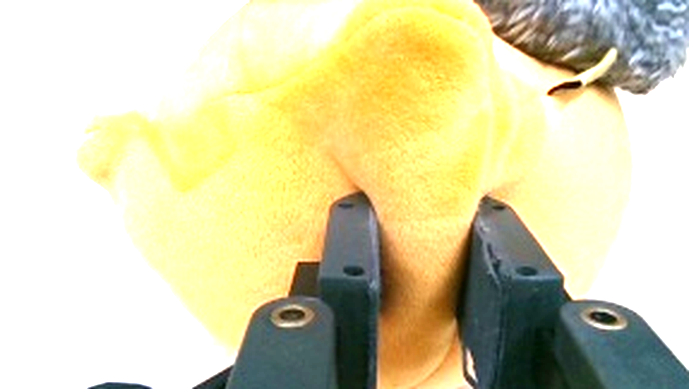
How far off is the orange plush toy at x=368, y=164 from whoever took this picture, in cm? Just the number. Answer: 9.1
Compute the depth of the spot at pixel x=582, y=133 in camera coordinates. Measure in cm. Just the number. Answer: 10.8
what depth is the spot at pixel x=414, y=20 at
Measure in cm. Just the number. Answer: 8.0
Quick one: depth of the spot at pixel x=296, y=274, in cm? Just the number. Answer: 8.8
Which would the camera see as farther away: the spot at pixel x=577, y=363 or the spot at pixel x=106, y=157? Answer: spot at pixel x=106, y=157
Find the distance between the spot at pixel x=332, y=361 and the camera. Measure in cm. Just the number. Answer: 6.2
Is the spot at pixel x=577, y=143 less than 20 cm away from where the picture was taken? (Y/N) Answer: Y
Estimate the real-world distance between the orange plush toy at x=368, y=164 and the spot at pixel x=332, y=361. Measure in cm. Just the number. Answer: 3.9
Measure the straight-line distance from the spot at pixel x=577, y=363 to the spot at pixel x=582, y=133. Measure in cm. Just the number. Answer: 6.1
